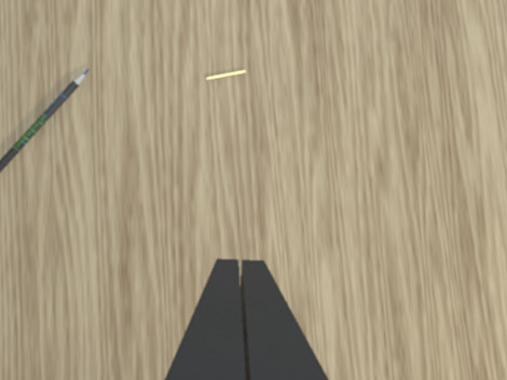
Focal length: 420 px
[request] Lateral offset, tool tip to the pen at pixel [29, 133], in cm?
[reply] My estimate is 17.3 cm left.
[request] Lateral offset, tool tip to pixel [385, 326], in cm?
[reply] My estimate is 13.9 cm right.
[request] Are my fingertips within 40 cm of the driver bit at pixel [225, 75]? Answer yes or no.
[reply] yes
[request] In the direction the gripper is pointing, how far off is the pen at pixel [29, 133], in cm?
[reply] About 23.6 cm along the axis.
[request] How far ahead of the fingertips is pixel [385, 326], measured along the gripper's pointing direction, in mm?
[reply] About 200 mm.
